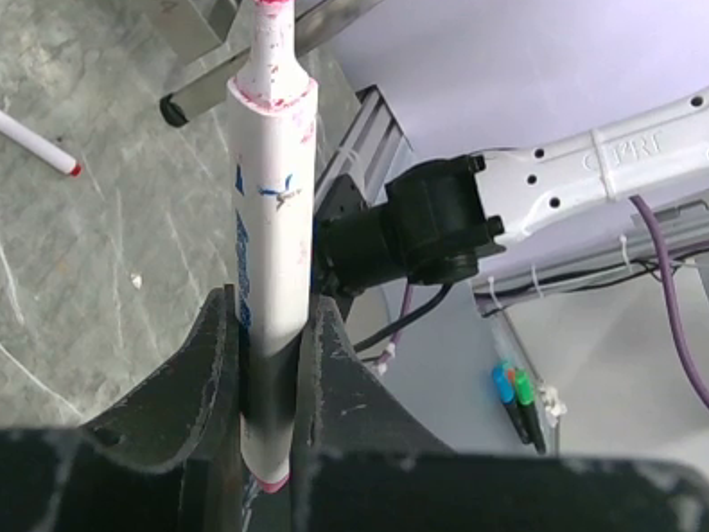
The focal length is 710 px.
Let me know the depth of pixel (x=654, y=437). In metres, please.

1.125 metres

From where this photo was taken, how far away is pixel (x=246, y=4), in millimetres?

592 millimetres

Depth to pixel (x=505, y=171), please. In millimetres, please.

492 millimetres

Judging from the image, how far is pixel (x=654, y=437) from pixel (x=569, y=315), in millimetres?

268 millimetres

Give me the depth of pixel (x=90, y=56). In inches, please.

16.3 inches

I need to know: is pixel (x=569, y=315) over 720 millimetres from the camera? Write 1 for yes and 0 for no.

1

